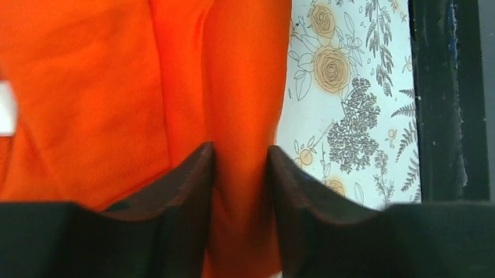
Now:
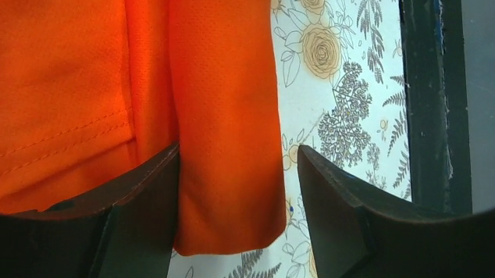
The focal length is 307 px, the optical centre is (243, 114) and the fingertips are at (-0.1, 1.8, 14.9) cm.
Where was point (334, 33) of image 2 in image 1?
[344, 53]
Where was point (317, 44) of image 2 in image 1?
[327, 64]
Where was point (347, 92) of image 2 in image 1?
[356, 104]
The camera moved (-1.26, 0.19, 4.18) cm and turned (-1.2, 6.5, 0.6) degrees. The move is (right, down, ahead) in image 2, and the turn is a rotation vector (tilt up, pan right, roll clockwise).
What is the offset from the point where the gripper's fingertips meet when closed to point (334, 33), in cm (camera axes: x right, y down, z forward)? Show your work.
In image 1: (344, 53)
Lens distortion: small
With the camera's turn undone = (344, 53) rotated by (1.2, -6.5, -0.6) degrees = (306, 47)
Shift in x = 306 − 334 = -28 px
Pixels from centre = 306 − 243 = 63 px
Depth = (focal length × move right − pixels from centre × move ahead) / shift = (307 × (-1.26) − 63 × 4.18) / (-28) = (-386.82 − 263.34) / (-28) = -650.16 / (-28) = 23.2 cm
Right of the camera = (x − centre x) × depth / focal length = (334 − 243) × 23.2 / 307 = 6.9 cm
Down from the camera = (y − centre y) × depth / focal length = (33 − 114) × 23.2 / 307 = -6.1 cm
Offset = (right, down, depth) − fingertips = (6.9, -6.1, 23.2) − (-0.1, 1.8, 14.9) = (7.0, -7.9, 8.3) cm
Between the fingers? no
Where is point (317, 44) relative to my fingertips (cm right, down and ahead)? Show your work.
In image 1: (327, 64)
Lens distortion: small
With the camera's turn undone = (327, 64) rotated by (1.2, -6.5, -0.6) degrees = (290, 58)
Shift in x = 290 − 317 = -27 px
Pixels from centre = 290 − 243 = 47 px
Depth = (focal length × move right − pixels from centre × move ahead) / shift = (307 × (-1.26) − 47 × 4.18) / (-27) = (-386.82 − 196.46) / (-27) = -583.28 / (-27) = 21.6 cm
Right of the camera = (x − centre x) × depth / focal length = (317 − 243) × 21.6 / 307 = 5.2 cm
Down from the camera = (y − centre y) × depth / focal length = (44 − 114) × 21.6 / 307 = -4.9 cm
Offset = (right, down, depth) − fingertips = (5.2, -4.9, 21.6) − (-0.1, 1.8, 14.9) = (5.3, -6.7, 6.7) cm
Between the fingers? no
